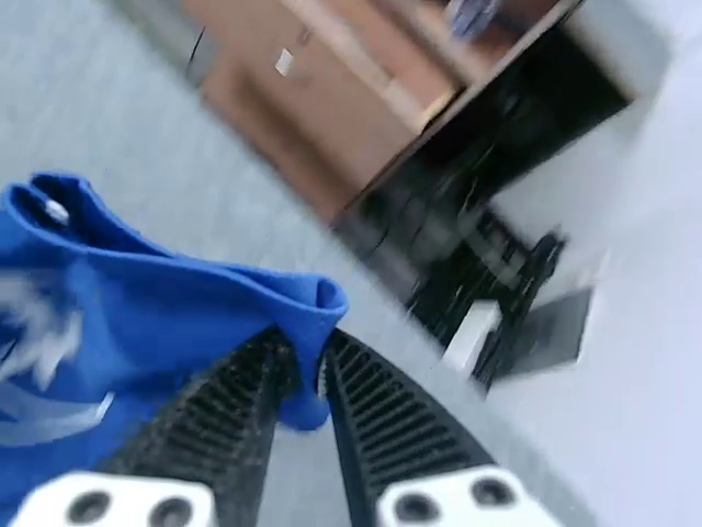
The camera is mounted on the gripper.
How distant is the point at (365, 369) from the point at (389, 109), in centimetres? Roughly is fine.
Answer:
96
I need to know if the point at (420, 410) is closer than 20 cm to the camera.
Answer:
Yes
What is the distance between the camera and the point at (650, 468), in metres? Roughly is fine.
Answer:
0.72
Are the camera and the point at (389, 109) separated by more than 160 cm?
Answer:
No
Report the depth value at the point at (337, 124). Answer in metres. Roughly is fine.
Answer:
1.10
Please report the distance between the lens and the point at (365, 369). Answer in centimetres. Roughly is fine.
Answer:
11
